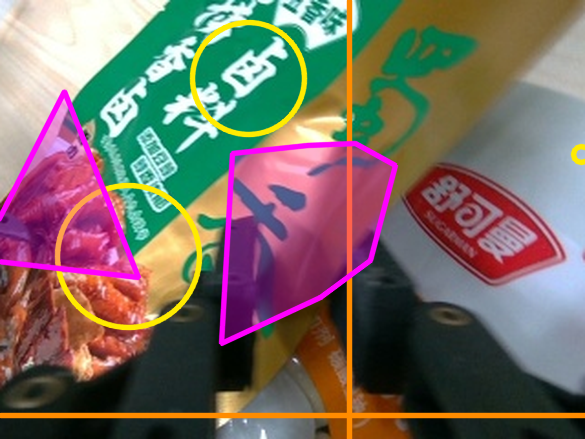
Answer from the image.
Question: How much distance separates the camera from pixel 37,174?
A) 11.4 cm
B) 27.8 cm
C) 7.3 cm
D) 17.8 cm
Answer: D

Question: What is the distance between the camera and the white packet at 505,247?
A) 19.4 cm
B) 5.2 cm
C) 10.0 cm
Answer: C

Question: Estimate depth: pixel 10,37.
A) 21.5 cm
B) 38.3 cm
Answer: A

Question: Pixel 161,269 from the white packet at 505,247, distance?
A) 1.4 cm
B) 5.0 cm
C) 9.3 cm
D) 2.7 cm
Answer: C

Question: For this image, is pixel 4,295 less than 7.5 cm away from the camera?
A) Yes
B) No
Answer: B

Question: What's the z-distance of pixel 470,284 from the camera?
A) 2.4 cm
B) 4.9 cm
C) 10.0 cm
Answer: C

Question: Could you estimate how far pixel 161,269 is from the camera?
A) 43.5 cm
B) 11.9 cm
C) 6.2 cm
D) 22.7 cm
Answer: B

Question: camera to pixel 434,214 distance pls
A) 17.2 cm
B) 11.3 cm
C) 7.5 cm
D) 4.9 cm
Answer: B

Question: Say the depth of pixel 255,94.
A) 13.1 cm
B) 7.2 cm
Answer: A

